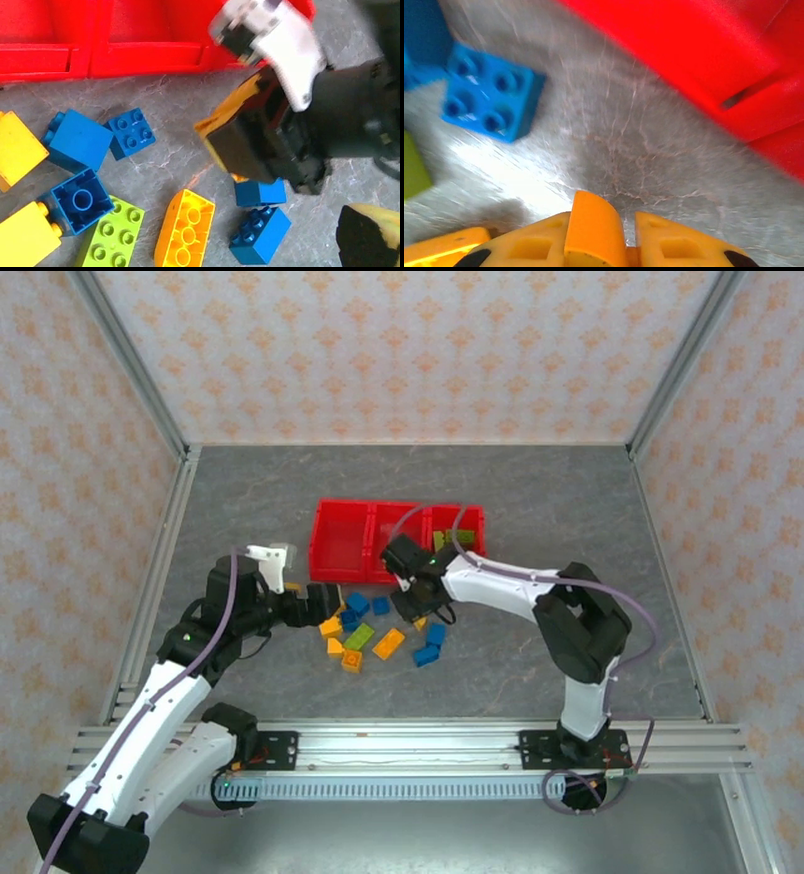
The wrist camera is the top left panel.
Left of the end effector or right of it, where's the orange brick at (x=185, y=222)? Answer: right
Could you tell me how far to the left or right the blue brick at (x=77, y=141) is from the fingers? In m, please. Roughly is fine. Answer: left by 0.05
The gripper needs to line up with the bins at (x=89, y=54); what side-to-side move does that take? In m, please. Roughly is fine. Answer: left by 0.05
Q: lateral offset of the green brick at (x=108, y=246) from the end effector's fingertips. In m, please. Roughly is fine. Answer: left by 0.03
Looking down the gripper's axis, how far ahead of the tips is the green brick at (x=108, y=246)? In m, please. Roughly is fine. Leave out the unit. Answer: 0.11
